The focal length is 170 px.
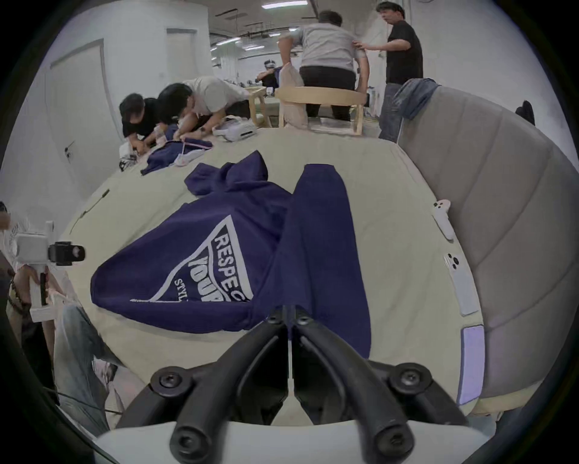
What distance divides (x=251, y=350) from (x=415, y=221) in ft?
1.504

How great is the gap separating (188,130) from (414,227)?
1.403 meters

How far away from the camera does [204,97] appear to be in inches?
29.82

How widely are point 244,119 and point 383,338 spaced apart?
1.010 metres

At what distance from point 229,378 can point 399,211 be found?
1.562ft

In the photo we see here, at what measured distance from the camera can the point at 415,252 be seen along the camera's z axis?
30.6 cm

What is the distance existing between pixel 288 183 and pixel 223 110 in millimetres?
922

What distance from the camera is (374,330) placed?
0.219 m

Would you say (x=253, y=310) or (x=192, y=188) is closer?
(x=253, y=310)

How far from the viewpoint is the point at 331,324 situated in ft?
0.682

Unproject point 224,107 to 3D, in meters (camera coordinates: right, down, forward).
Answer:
(-0.436, -0.841, 0.901)

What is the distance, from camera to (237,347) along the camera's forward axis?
6.4 centimetres

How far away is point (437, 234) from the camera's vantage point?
0.333 m

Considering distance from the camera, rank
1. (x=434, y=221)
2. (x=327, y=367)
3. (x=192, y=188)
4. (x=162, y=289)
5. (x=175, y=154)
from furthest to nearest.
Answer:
1. (x=175, y=154)
2. (x=192, y=188)
3. (x=434, y=221)
4. (x=162, y=289)
5. (x=327, y=367)

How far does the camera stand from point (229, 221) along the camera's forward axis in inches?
12.93

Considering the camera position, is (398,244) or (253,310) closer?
(253,310)

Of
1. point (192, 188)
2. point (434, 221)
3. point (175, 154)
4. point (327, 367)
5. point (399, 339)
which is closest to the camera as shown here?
point (327, 367)

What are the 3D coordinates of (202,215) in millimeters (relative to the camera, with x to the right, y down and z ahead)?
(-192, -38, 347)

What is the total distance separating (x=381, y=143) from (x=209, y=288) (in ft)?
3.114

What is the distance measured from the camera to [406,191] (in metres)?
0.443

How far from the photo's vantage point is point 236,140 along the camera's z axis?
740mm

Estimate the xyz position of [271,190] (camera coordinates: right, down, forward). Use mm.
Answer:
(-38, -91, 365)

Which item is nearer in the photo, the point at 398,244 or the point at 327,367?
the point at 327,367
